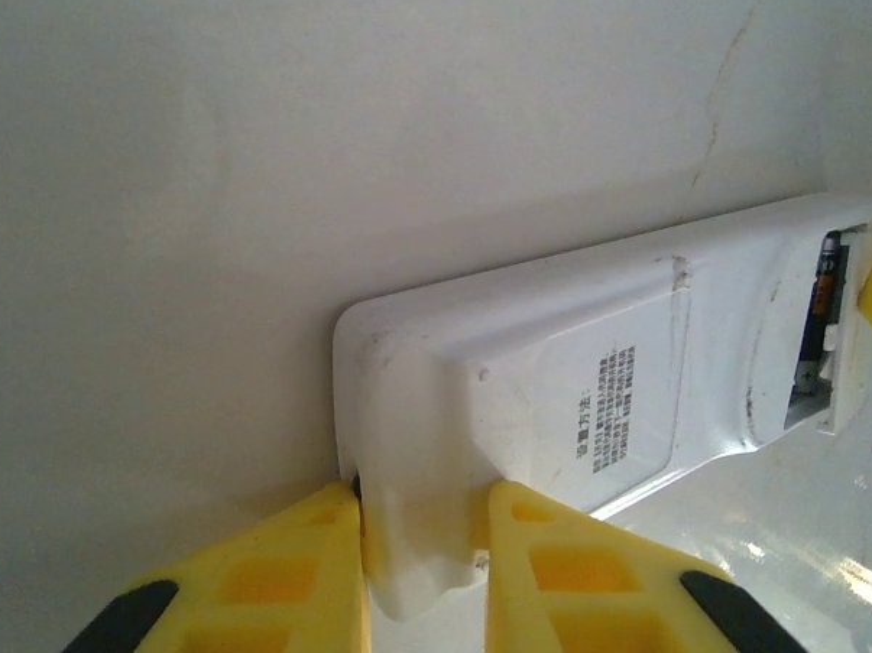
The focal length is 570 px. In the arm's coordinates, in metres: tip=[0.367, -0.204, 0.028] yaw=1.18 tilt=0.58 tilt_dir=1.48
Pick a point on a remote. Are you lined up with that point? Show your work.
Remote: at (561, 395)
Where the gripper would land: (428, 516)
Offset right in the picture: about 0.021 m
Offset up in the picture: about 0.020 m
Picture right, in the arm's axes = (cos(yaw), sin(yaw)) = (cos(1.18), sin(1.18)) = (0.381, 0.925)
Picture up, in the arm's axes = (-sin(yaw), cos(yaw)) = (-0.925, 0.381)
Move = offset right * picture right + offset up * picture up = 0.021 * (0.381, 0.925) + 0.020 * (-0.925, 0.381) = (-0.010, 0.027) m
Target = tip + move = (0.367, -0.204) + (-0.010, 0.027) = (0.357, -0.177) m
Length of the move = sqrt((-0.010)^2 + 0.027^2) = 0.029 m
Lined up (within 0.02 m)? 0.029 >= 0.02, so no
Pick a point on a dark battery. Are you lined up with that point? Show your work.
Dark battery: at (825, 272)
Where the gripper would land: (428, 516)
Offset right in the picture: about 0.104 m
Offset up in the picture: about 0.029 m
Picture right, in the arm's axes = (cos(yaw), sin(yaw)) = (cos(1.18), sin(1.18)) = (0.381, 0.925)
Picture up, in the arm's axes = (-sin(yaw), cos(yaw)) = (-0.925, 0.381)
Move = offset right * picture right + offset up * picture up = 0.104 * (0.381, 0.925) + 0.029 * (-0.925, 0.381) = (0.013, 0.107) m
Target = tip + move = (0.367, -0.204) + (0.013, 0.107) = (0.380, -0.097) m
Length of the move = sqrt(0.013^2 + 0.107^2) = 0.108 m
Lined up (within 0.02 m)? 0.108 >= 0.02, so no
